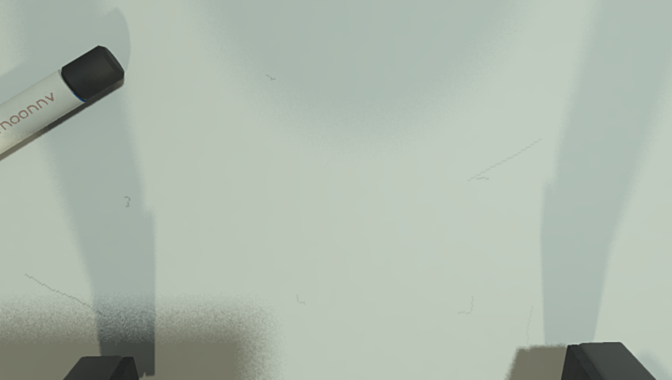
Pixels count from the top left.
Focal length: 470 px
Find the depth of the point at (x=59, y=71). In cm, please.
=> 11.2 cm
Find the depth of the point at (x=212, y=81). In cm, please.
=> 12.0 cm
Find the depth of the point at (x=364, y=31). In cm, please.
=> 12.2 cm
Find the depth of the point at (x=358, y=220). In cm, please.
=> 11.5 cm
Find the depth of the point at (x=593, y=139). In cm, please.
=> 11.8 cm
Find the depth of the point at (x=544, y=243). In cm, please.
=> 11.5 cm
